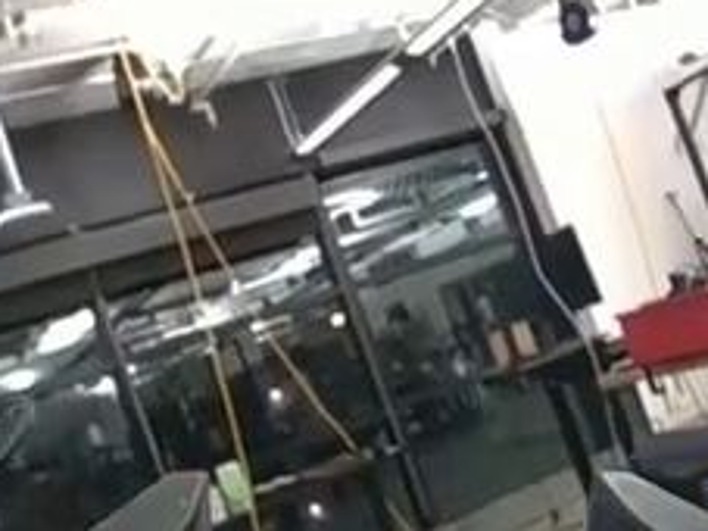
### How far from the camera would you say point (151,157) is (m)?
5.15 m

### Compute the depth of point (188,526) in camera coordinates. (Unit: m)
0.09 m

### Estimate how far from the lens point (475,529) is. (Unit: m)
5.22 m

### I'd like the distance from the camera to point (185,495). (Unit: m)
0.10 m

